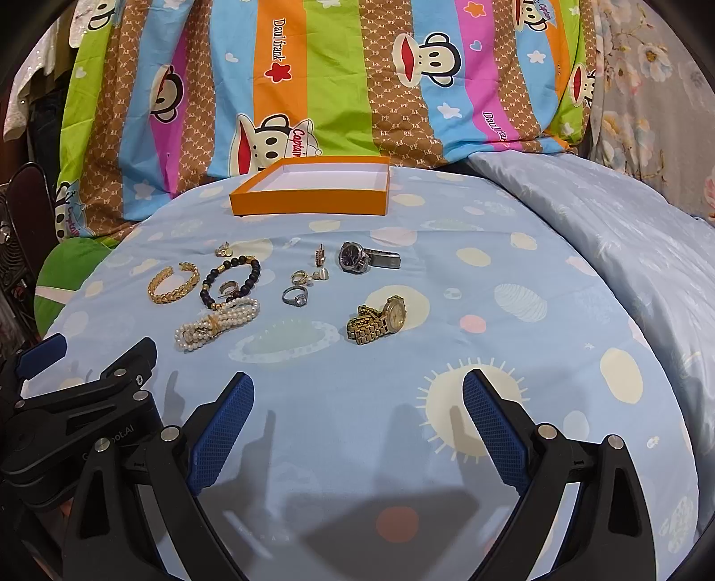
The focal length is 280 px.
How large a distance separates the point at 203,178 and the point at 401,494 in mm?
702

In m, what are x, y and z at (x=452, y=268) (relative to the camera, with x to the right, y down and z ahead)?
(0.084, -0.029, 0.238)

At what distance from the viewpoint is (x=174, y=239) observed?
1.009ft

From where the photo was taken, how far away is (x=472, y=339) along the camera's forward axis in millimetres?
176

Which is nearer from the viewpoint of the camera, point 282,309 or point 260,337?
point 260,337

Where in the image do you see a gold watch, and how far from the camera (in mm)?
[378,320], 178 mm

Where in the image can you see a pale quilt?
(626, 233)

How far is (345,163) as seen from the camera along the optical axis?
1.519 ft

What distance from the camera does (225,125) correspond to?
51.6 centimetres

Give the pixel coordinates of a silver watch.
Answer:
[367,259]

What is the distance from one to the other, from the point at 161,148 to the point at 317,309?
727 mm

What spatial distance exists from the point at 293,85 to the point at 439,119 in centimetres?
37.0

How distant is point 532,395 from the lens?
139 millimetres

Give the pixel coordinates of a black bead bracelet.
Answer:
(230, 281)

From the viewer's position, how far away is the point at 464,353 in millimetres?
168

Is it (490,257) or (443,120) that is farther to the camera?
(443,120)

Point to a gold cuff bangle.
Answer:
[173, 282]

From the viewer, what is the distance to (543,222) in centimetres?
33.1

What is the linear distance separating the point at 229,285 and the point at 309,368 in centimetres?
11.9

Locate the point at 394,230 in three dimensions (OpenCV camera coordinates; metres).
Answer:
(0.039, -0.076, 0.292)

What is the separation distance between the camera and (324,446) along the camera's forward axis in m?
0.127

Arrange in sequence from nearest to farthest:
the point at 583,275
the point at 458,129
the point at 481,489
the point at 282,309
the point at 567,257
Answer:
the point at 481,489 < the point at 282,309 < the point at 583,275 < the point at 567,257 < the point at 458,129

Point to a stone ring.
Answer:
[294, 296]
